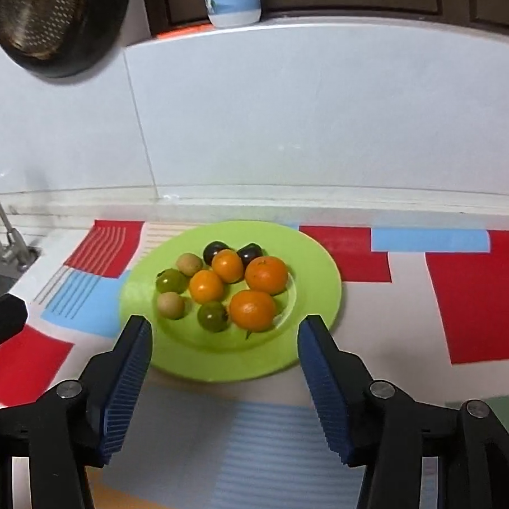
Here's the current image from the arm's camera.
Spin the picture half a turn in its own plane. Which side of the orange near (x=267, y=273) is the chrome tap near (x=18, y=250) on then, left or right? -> right
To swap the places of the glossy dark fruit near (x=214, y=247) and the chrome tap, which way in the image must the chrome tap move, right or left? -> right
